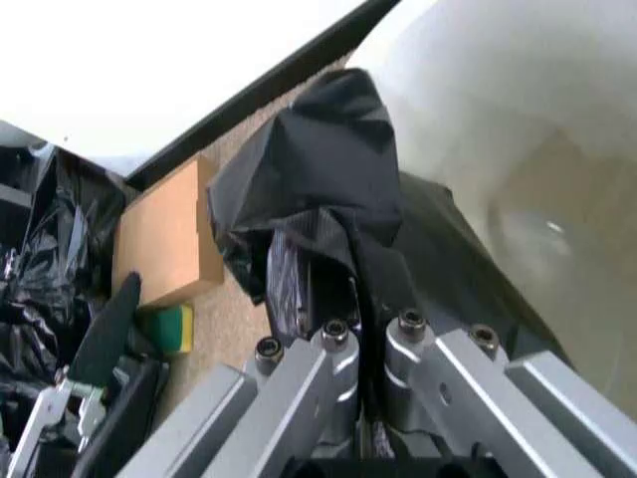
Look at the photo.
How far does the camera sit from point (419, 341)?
8.7 cm

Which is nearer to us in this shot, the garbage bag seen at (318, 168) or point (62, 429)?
The garbage bag seen at (318, 168)

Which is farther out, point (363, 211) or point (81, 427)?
Point (81, 427)

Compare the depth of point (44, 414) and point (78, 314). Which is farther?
Point (78, 314)

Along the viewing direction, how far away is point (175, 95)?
59.5 cm

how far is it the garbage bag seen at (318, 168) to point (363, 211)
2.2 cm

